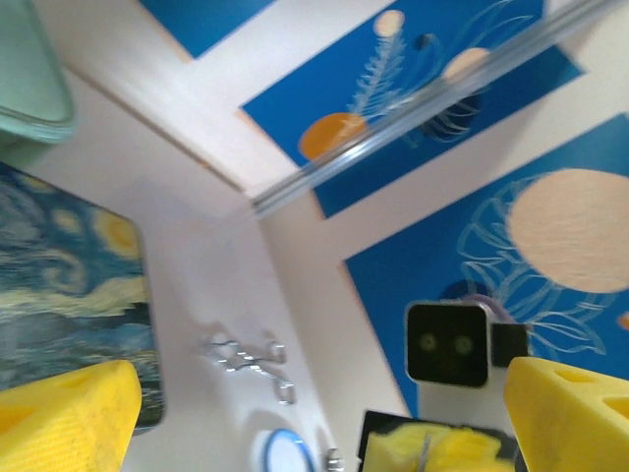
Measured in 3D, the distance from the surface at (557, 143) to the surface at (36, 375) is 87.9 cm.
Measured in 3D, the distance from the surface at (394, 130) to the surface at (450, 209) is 23.3 cm.
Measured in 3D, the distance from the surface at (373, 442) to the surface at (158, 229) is 46.3 cm.
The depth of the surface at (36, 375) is 20.7 cm.
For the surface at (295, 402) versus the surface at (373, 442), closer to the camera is the surface at (373, 442).
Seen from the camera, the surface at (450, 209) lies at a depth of 80.4 cm.
